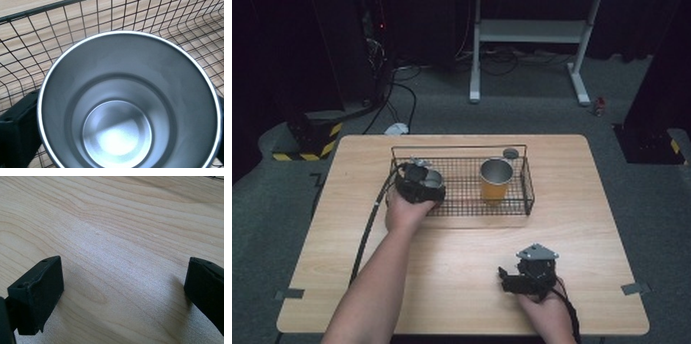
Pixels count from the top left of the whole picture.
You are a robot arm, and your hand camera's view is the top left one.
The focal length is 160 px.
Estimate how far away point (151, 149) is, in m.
0.13
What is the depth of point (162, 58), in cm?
9.2
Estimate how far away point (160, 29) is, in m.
0.20
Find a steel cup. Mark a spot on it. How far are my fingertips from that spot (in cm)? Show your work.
Where the fingertips would meet: pixel (117, 96), depth ≈ 11.4 cm
Steel cup: pixel (128, 89), depth ≈ 13.3 cm
Forward = object depth − fingertip depth = 13.3 − 11.4 = 1.9 cm
Right of the fingertips ≈ 1.1 cm
Down from the fingertips ≈ -0.5 cm
Total distance = √(forward² + right² + down²) = √(1.9² + 1.1² + (-0.5)²) = 2.3 cm
